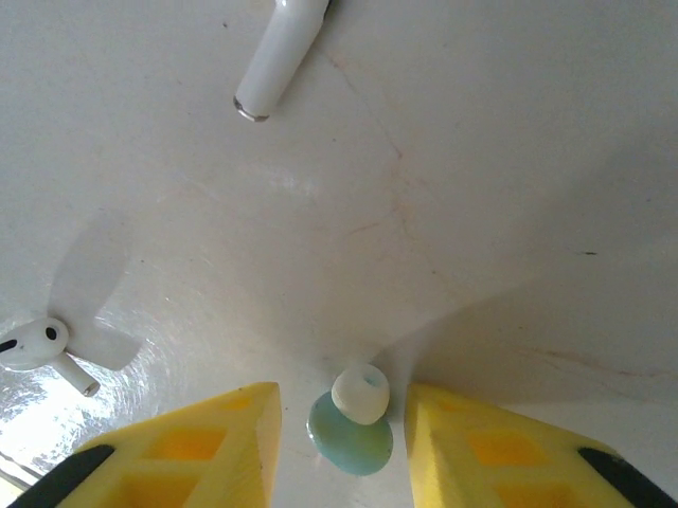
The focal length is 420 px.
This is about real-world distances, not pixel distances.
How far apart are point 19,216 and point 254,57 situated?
93 mm

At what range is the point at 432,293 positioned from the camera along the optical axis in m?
0.077

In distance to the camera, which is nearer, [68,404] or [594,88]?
[594,88]

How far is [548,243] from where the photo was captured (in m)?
0.065

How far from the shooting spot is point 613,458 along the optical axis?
6.1 centimetres

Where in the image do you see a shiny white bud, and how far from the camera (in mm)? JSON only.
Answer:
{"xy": [37, 347], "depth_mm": 129}

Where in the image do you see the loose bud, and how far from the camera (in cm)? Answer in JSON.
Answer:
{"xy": [361, 395], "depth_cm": 8.9}

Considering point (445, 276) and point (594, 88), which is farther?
point (445, 276)

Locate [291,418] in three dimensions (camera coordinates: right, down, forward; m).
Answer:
(-0.012, 0.046, 0.115)

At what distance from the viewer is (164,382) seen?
130mm

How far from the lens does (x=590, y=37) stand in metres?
0.050

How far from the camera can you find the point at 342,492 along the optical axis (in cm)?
12.6

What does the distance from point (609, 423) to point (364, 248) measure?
57mm

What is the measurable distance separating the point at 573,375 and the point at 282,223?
0.061 metres

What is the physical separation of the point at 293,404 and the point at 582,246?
80 mm

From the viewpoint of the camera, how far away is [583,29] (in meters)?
0.050

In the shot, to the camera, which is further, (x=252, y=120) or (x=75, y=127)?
(x=75, y=127)

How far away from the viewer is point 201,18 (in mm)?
66

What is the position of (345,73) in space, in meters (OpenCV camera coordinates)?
(0.001, -0.027, 0.063)
